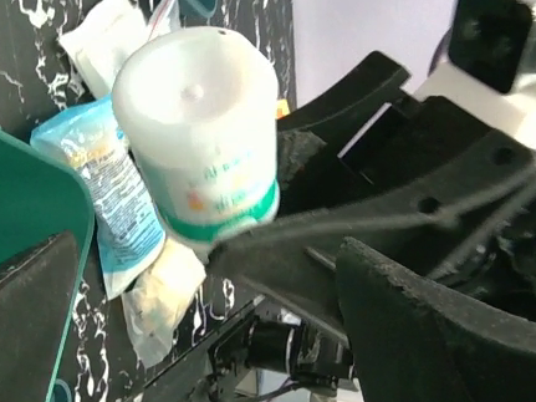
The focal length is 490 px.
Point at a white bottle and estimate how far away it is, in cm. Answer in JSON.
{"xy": [197, 92], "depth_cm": 12.9}
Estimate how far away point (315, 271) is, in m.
0.179
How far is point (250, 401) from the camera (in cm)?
61.9
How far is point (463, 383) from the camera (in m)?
0.071
